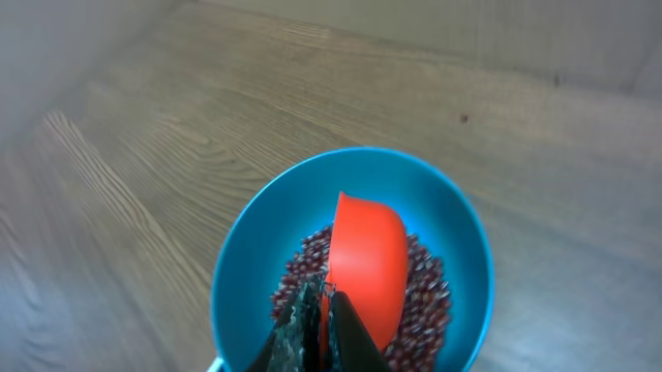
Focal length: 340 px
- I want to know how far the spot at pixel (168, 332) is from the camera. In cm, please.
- 32.6 cm from the camera.
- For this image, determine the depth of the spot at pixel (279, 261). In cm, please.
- I'd say 26.3 cm.
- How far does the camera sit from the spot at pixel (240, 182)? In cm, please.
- 40.5 cm from the camera.
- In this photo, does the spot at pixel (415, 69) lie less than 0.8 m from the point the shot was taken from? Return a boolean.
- True
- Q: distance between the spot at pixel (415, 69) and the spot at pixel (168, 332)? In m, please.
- Somewhere around 0.398 m.
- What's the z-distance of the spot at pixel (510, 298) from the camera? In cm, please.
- About 24.8 cm.
